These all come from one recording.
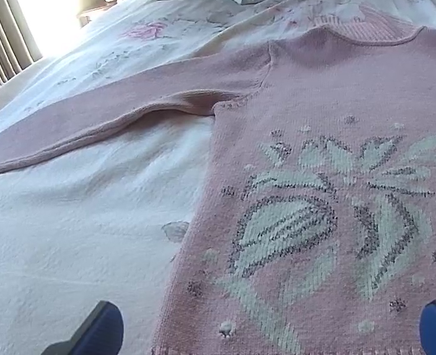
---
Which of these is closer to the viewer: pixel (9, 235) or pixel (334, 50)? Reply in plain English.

Going with pixel (9, 235).

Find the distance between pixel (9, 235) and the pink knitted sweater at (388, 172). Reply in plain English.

I'd say 373 millimeters.

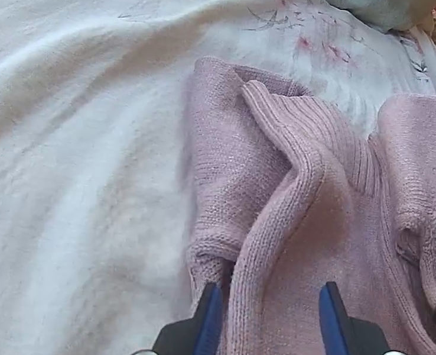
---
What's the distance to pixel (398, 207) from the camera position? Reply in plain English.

Looks like 211 millimeters.

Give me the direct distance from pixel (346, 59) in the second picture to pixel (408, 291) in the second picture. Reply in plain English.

roughly 337 millimeters

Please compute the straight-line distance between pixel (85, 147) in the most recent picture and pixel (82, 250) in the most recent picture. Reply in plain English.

About 57 millimeters.

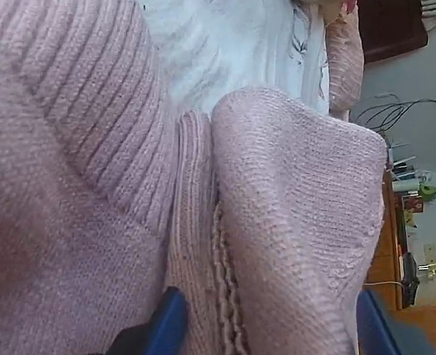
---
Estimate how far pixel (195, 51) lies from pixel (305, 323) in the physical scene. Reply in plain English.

Around 193 millimeters, point to point.

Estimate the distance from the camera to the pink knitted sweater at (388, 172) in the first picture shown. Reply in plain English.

Its depth is about 315 millimeters.

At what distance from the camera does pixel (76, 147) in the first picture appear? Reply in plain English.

About 418 millimeters.

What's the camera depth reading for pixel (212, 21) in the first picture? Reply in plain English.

Approximately 748 millimeters.

